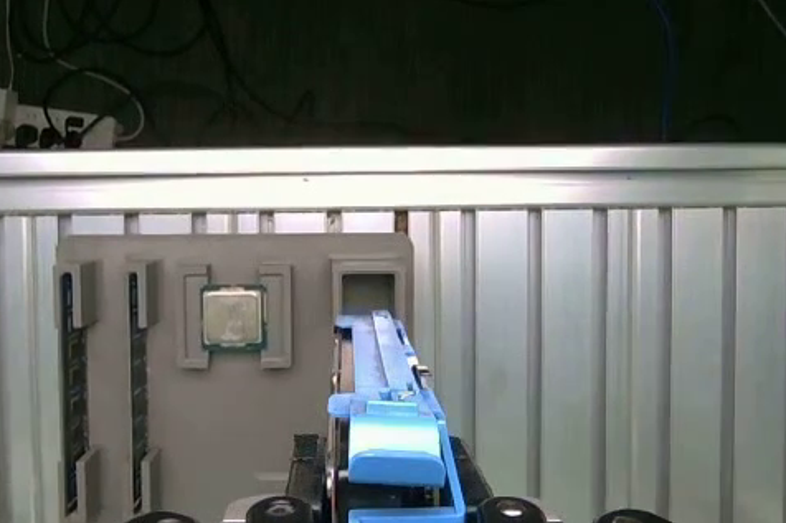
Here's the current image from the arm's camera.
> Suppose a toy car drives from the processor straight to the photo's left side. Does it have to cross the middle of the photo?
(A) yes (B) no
(B)
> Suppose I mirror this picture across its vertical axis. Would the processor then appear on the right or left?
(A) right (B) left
(A)
